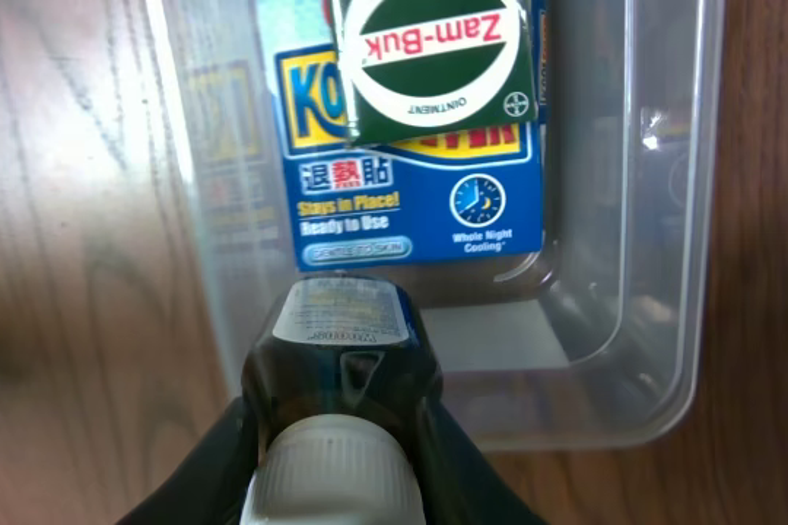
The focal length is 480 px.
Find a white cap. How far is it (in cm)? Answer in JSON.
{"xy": [333, 476], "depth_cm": 7.0}
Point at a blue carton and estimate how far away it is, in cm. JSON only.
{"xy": [431, 199], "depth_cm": 19.1}
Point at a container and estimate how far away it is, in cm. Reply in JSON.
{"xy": [638, 45], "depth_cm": 18.7}
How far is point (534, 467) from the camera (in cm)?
25.2
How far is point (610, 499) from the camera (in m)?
0.25
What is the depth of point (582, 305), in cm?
22.0
